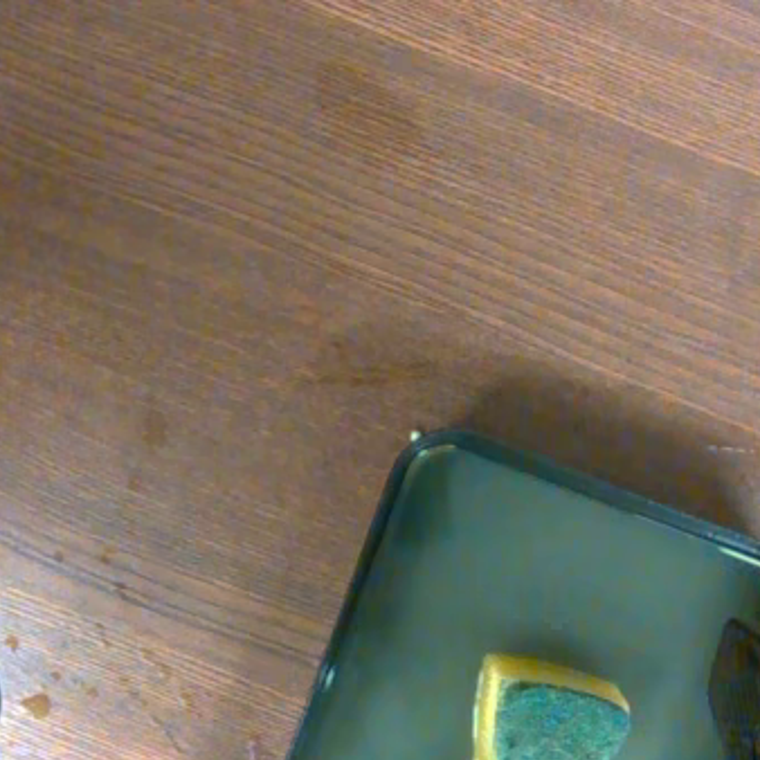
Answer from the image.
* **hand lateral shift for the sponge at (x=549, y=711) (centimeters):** 7.4 to the right
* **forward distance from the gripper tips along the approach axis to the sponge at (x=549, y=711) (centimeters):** 13.0
